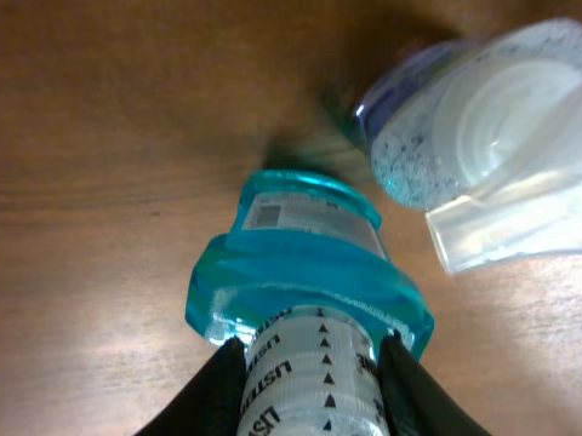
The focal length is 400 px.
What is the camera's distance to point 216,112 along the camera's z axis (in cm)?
23.1

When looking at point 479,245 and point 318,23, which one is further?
point 318,23

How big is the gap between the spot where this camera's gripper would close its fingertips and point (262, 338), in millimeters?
13

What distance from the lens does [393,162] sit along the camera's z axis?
140mm

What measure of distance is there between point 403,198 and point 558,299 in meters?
0.201

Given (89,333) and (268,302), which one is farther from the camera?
(89,333)

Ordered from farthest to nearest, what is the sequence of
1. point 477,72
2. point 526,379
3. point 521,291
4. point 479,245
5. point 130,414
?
1. point 130,414
2. point 526,379
3. point 521,291
4. point 477,72
5. point 479,245

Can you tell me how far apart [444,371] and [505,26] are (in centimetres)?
23.9

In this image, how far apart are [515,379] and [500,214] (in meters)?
0.288

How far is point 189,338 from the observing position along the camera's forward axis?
0.291m

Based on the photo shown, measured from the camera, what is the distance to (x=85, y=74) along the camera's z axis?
0.746ft

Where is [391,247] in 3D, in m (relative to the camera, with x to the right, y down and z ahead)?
(0.066, 0.020, 0.257)

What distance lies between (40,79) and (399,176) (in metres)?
0.211

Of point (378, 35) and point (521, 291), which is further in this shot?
point (521, 291)

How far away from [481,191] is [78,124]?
235mm

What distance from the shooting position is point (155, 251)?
26.6 centimetres

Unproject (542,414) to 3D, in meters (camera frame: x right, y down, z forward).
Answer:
(0.205, 0.161, 0.305)

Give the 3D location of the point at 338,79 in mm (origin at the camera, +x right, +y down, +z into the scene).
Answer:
(27, -78, 220)

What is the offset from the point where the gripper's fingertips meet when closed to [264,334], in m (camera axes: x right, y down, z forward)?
(-0.012, -0.005, 0.001)

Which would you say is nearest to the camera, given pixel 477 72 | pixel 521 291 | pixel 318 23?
pixel 477 72

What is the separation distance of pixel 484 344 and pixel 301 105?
0.218 metres

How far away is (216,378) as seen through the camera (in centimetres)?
7.3

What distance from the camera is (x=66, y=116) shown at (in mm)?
237

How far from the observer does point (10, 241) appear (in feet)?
0.882

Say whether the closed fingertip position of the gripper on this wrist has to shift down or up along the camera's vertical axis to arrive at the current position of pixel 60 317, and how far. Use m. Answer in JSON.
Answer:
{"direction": "down", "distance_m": 0.038}

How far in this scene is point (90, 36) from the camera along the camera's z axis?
0.220 metres

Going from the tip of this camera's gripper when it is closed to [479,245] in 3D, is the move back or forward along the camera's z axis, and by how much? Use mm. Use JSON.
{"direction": "back", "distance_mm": 21}
